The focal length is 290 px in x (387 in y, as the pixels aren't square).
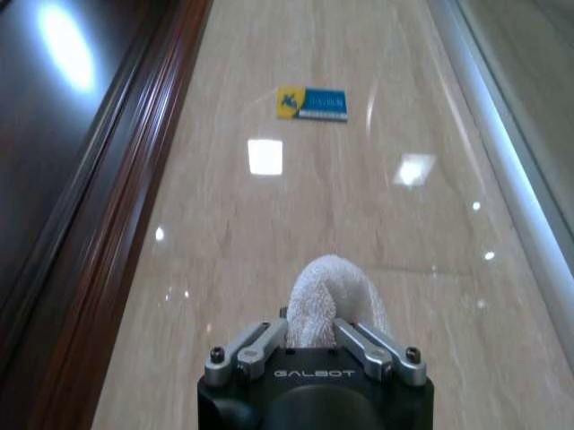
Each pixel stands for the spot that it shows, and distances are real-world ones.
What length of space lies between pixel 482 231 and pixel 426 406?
43.8 cm

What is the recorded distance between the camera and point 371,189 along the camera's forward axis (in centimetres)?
49.8

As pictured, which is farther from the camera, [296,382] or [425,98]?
[425,98]

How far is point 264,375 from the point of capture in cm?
13.5

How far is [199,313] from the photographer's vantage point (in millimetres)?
386

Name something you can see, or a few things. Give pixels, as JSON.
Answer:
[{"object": "towel", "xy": [328, 290]}]

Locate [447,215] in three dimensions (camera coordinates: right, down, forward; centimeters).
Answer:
(26.1, -0.3, 48.6)

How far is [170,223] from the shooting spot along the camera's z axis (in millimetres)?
451

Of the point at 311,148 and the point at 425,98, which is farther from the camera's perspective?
the point at 425,98

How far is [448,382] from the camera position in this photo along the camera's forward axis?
1.195 feet

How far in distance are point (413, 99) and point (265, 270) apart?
42.1 centimetres

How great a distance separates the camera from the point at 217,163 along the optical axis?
0.504 meters

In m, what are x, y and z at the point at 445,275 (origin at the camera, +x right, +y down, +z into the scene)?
(0.231, 0.065, 0.436)

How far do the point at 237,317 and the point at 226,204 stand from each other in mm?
148

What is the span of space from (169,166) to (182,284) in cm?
17.4

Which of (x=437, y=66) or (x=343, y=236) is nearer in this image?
(x=343, y=236)

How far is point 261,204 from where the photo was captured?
470 mm

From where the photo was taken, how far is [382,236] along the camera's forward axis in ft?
1.504
